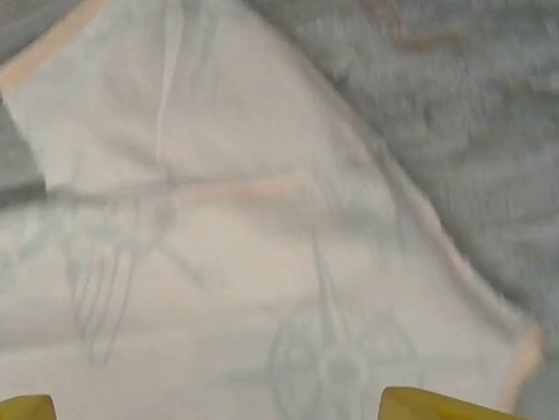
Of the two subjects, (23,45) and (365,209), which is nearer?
(365,209)

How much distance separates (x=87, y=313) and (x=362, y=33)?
0.686 ft

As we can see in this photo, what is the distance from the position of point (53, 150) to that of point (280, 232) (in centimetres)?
14.4

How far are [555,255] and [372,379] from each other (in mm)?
98

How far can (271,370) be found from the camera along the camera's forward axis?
278mm

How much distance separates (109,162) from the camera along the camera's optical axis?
1.010ft

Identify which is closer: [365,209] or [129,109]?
[365,209]

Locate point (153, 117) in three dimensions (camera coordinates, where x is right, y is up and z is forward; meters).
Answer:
(-0.071, 0.052, 0.306)

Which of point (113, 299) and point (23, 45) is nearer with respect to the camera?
point (113, 299)

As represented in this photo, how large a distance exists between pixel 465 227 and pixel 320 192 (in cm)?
6.9

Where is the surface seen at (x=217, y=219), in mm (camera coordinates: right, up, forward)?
(-33, -5, 292)

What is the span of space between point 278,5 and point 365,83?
0.065 metres

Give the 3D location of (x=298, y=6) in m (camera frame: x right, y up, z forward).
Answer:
(0.010, 0.108, 0.298)

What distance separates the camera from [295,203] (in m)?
0.286

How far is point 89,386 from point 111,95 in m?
0.163

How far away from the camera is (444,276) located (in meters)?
0.269

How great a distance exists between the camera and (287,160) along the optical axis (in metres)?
0.289

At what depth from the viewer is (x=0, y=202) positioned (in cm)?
31.9

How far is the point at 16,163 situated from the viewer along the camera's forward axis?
0.320m

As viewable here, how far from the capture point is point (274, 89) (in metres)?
0.294

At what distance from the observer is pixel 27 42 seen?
328mm
